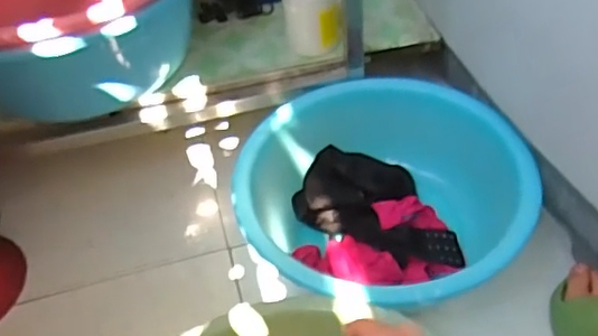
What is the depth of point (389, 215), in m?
0.84
